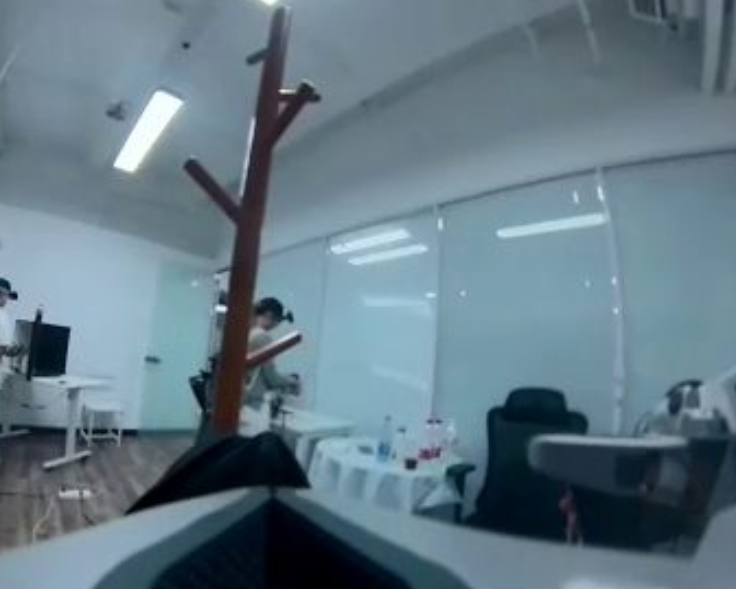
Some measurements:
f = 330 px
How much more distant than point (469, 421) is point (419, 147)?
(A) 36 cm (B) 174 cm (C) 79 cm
C
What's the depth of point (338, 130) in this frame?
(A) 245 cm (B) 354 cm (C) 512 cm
B
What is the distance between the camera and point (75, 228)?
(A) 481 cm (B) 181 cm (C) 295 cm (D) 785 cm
C
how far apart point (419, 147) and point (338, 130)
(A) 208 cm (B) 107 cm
B
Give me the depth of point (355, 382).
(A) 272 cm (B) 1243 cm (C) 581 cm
A
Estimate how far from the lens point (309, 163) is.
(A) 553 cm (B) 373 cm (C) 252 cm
B
